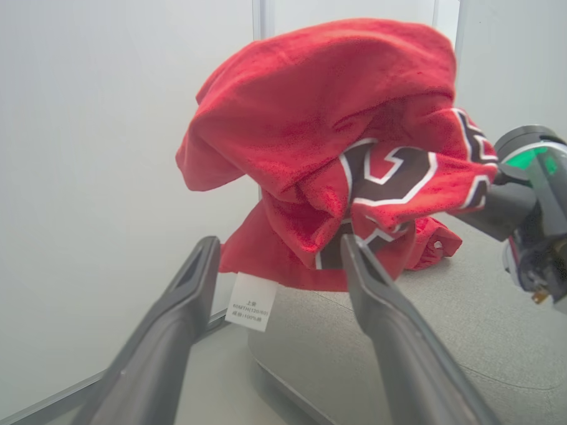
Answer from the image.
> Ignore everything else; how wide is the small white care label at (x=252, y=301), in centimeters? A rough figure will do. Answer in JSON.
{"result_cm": 2}
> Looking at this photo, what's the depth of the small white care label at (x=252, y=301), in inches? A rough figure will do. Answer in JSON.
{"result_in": 7}
